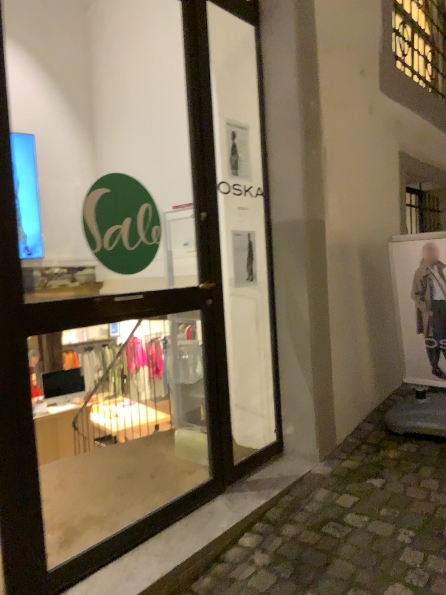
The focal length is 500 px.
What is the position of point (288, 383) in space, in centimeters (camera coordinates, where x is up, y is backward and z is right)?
(-51, -274, 36)

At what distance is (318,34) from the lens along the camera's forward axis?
2723 mm

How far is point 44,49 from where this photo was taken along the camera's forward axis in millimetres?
4480

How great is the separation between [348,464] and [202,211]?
150cm

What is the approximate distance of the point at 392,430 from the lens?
2861 millimetres

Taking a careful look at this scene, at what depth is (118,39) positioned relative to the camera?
14.5 ft

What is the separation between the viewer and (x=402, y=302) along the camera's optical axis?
113 inches

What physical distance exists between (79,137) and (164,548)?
395 cm

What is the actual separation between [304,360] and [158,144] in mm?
2270

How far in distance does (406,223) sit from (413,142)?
65 centimetres

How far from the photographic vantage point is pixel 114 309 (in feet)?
6.31

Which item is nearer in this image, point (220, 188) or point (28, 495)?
point (28, 495)

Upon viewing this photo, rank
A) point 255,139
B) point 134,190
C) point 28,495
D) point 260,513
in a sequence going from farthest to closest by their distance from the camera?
point 255,139 → point 260,513 → point 134,190 → point 28,495

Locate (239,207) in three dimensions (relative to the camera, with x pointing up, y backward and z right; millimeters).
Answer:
(503, -2975, 103)

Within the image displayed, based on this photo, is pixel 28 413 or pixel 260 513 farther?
pixel 260 513

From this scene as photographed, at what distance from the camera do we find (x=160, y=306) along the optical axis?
83.0 inches

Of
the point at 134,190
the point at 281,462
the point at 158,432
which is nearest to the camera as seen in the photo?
the point at 134,190

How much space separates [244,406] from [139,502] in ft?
2.80

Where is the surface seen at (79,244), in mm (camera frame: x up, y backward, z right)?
(449, -4762, -1369)

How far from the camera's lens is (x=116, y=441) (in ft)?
10.4

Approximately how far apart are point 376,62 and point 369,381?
2.14m

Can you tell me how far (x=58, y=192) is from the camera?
15.1ft

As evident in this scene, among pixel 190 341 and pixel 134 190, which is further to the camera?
pixel 190 341
